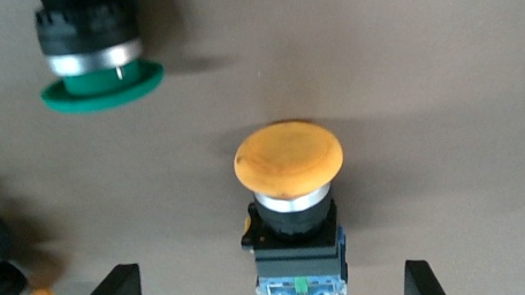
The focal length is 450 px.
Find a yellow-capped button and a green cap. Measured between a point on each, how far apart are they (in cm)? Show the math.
Yellow-capped button: pixel (286, 160), depth ≈ 15.5 cm
Green cap: pixel (105, 89), depth ≈ 14.0 cm
Gap across the image ≈ 6.1 cm
Depth gap = 15.5 − 14.0 = 1.5 cm
Straight-line distance = √(gap across the image² + depth gap²) = √(6.1² + 1.5²) = 6.3 cm
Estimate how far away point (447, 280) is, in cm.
21.5
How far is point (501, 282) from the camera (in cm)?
21.5
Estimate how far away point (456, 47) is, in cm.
15.9
